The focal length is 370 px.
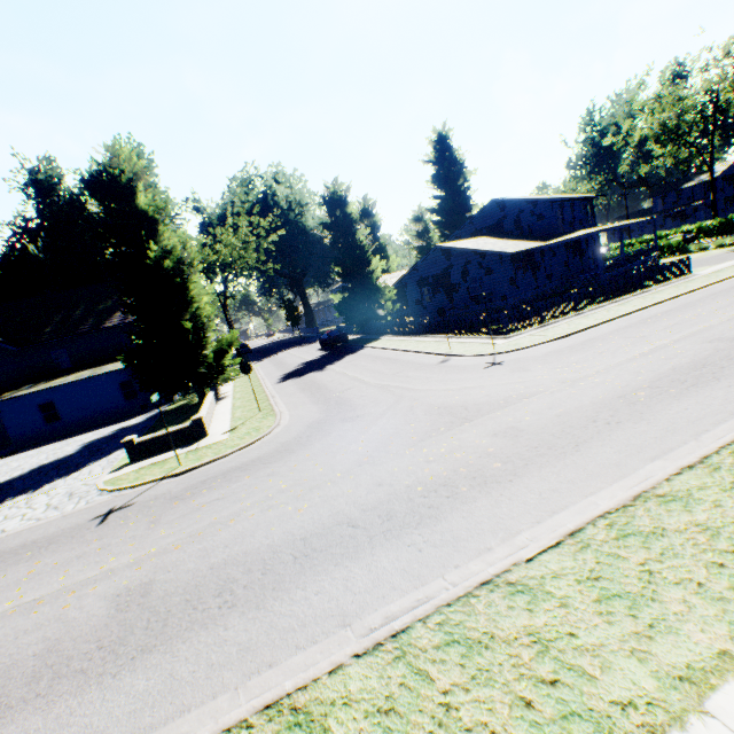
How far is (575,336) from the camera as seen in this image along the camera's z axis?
15969 mm

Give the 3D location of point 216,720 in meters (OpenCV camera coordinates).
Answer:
(-1.53, 3.58, 3.71)

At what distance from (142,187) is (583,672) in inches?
1049

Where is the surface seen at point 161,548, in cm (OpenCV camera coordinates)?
(-417, 368, 744)

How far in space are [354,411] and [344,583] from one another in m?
8.22

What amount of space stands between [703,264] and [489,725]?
36.0 meters

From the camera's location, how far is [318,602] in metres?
5.03

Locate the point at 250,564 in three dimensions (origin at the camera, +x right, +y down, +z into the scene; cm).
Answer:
(-197, 335, 621)

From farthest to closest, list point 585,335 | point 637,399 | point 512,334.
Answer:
point 512,334, point 585,335, point 637,399

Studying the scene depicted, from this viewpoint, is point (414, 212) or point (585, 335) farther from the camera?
point (414, 212)

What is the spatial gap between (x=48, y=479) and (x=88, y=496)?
5.40m

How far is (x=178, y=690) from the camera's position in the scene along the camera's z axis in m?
4.27

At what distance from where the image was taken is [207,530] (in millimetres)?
7684

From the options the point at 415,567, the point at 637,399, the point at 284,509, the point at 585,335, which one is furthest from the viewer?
the point at 585,335

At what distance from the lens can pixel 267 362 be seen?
127 feet

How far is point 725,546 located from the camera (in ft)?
13.6

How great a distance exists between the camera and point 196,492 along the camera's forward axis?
9.80 metres

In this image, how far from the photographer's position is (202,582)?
609 cm

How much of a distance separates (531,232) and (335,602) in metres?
37.6

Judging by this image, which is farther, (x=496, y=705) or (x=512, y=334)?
(x=512, y=334)

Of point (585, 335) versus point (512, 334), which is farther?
point (512, 334)

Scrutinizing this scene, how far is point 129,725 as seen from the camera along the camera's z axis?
402 cm

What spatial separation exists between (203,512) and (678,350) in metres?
13.9
